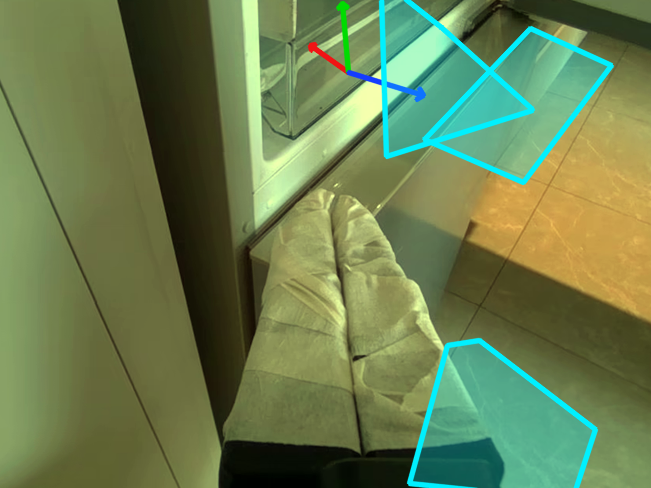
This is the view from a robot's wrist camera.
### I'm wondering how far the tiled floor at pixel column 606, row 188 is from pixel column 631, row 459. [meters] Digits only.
0.94

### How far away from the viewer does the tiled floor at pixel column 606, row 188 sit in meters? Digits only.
1.79

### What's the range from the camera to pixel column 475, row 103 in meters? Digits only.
0.60

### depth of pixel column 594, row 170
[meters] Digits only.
1.85

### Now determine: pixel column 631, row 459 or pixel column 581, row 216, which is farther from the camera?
pixel column 581, row 216

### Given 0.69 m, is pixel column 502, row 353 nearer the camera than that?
no

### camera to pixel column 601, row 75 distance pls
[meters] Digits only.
2.29

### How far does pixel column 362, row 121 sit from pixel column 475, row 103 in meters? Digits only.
0.16

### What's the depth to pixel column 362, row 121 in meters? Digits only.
0.52

